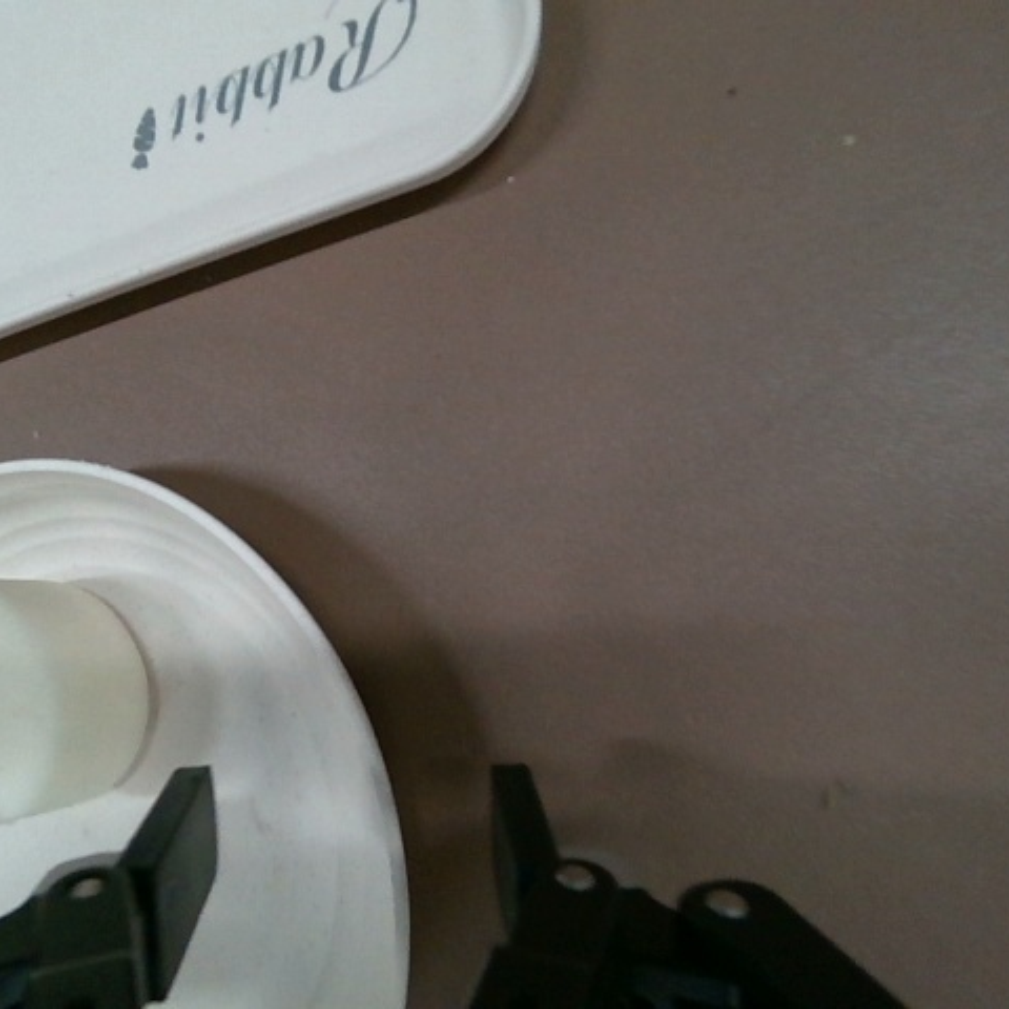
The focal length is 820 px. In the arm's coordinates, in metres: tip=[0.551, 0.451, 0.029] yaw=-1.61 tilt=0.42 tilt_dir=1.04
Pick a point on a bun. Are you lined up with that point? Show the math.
Bun: pixel (22, 682)
Going straight down, the gripper lands at: (371, 790)
Error right in the picture ≈ -0.068 m
Error up in the picture ≈ 0.024 m
Picture right, in the arm's axes = (cos(yaw), sin(yaw)) = (cos(-1.61), sin(-1.61)) = (-0.039, -0.999)
Picture up, in the arm's axes = (-sin(yaw), cos(yaw)) = (0.999, -0.039)
Move = error right × picture right + error up × picture up = -0.068 × (-0.039, -0.999) + 0.024 × (0.999, -0.039) = (0.027, 0.067) m
Goal = tip + move = (0.551, 0.451) + (0.027, 0.067) = (0.578, 0.518) m
Length of the move = √(0.027² + 0.067²) = 0.072 m
Lined up (within 0.02 m)? 0.072 ≥ 0.02, so no
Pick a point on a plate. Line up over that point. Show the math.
Plate: pixel (295, 696)
Going straight down, the gripper lands at: (371, 790)
Error right in the picture ≈ -0.021 m
Error up in the picture ≈ 0.018 m
Picture right, in the arm's axes = (cos(yaw), sin(yaw)) = (cos(-1.61), sin(-1.61)) = (-0.039, -0.999)
Picture up, in the arm's axes = (-sin(yaw), cos(yaw)) = (0.999, -0.039)
Move = error right × picture right + error up × picture up = -0.021 × (-0.039, -0.999) + 0.018 × (0.999, -0.039) = (0.019, 0.020) m
Goal = tip + move = (0.551, 0.451) + (0.019, 0.020) = (0.570, 0.471) m
Length of the move = √(0.019² + 0.020²) = 0.028 m
Lined up before moving (within 0.02 m)? 0.028 ≥ 0.02, so no
